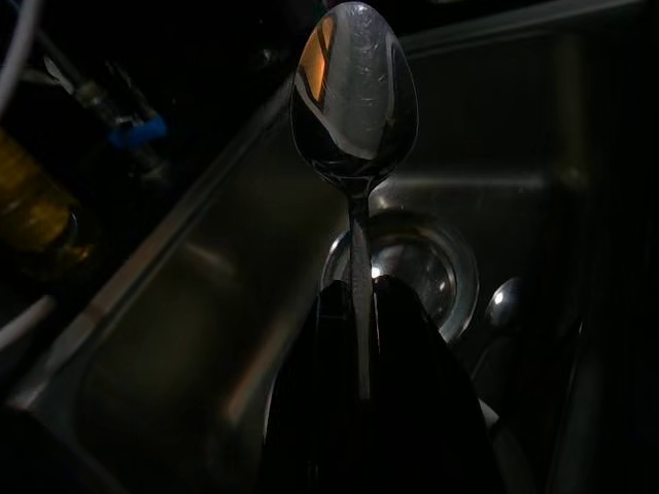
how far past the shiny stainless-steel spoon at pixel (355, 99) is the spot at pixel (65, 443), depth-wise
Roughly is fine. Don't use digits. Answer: seventeen centimetres
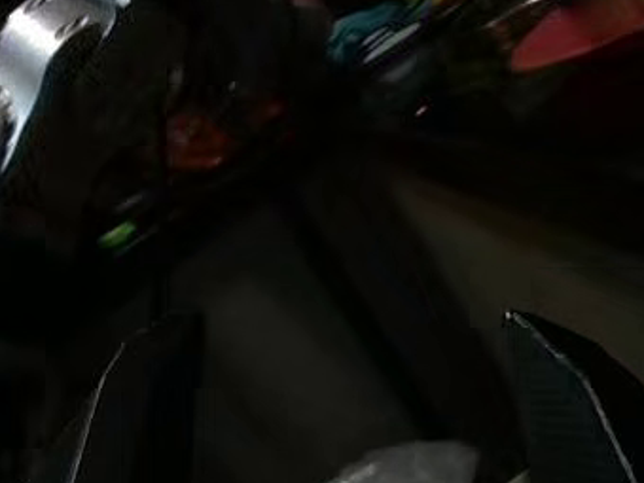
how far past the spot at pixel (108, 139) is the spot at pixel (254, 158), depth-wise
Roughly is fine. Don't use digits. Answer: fifty-eight centimetres
